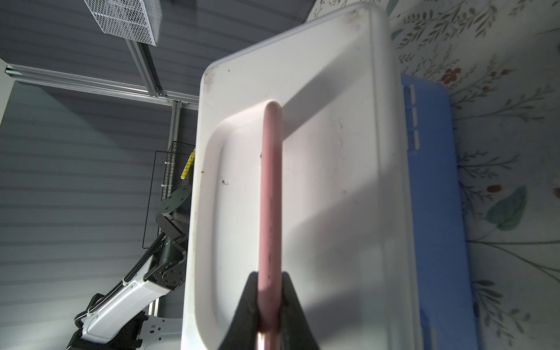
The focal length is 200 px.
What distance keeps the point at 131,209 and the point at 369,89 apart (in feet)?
2.97

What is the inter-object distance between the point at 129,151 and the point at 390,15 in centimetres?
91.3

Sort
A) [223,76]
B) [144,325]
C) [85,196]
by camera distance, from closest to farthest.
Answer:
[223,76], [144,325], [85,196]

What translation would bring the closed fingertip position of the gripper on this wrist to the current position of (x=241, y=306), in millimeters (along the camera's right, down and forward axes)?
(-9, -6, -26)

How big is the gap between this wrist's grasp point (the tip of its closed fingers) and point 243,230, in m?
0.04

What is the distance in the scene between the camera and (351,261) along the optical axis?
0.285 ft

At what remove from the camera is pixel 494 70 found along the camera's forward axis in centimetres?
15.6

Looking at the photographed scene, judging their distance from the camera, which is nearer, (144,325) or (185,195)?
(185,195)

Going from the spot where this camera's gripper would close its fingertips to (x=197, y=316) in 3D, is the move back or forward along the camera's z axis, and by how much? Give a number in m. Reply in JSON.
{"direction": "forward", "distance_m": 0.027}

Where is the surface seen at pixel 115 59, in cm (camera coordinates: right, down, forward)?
(-54.7, -36.7, 69.1)

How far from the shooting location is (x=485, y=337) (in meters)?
0.15

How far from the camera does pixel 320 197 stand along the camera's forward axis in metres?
0.10

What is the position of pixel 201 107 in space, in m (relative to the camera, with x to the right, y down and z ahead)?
(-0.052, -0.045, 0.150)

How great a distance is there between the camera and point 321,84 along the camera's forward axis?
0.10 meters

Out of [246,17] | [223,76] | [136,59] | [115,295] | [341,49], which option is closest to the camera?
[341,49]

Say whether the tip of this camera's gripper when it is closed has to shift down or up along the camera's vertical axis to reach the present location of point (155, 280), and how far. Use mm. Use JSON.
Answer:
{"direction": "down", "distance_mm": 124}

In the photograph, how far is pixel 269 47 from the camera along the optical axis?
0.411 feet

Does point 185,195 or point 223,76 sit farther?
point 185,195

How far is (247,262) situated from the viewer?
0.12m

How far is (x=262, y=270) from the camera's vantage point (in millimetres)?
73

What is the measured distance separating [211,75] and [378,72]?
11.3 cm

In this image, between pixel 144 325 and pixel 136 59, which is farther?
pixel 136 59

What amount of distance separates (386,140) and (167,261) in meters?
0.35

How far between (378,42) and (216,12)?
22.97 inches

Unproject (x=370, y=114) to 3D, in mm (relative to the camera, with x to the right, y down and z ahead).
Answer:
(46, -24, 90)

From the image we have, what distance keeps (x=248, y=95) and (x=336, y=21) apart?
0.06m

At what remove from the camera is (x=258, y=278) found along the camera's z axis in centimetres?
8.0
